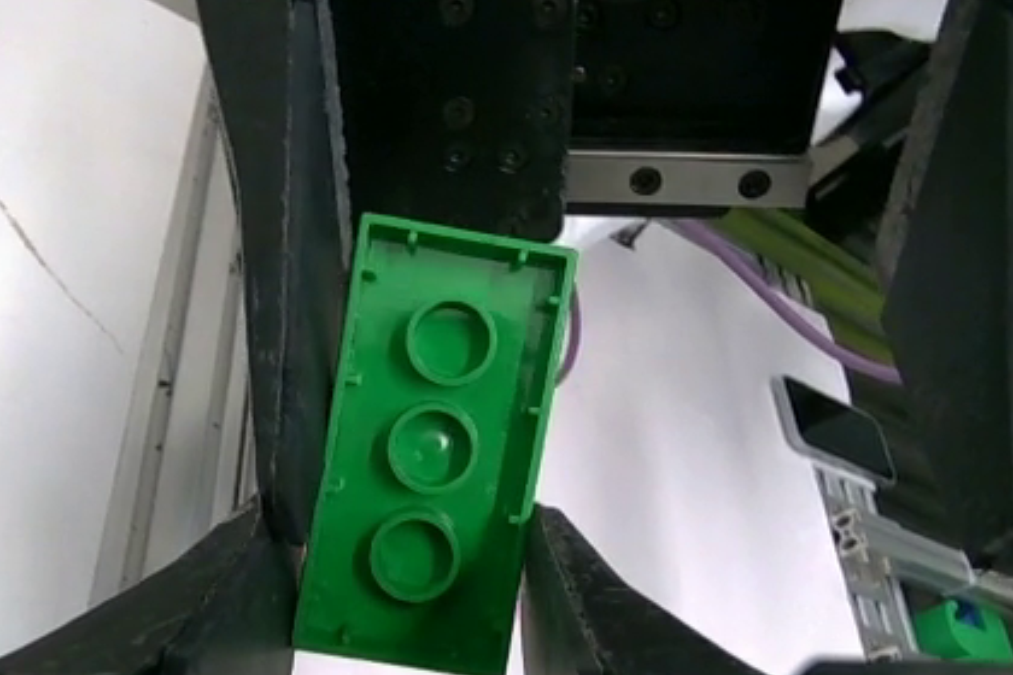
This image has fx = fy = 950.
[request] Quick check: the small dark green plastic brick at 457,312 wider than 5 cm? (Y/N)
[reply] N.
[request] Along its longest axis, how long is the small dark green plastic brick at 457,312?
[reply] Roughly 6.2 cm at its longest.
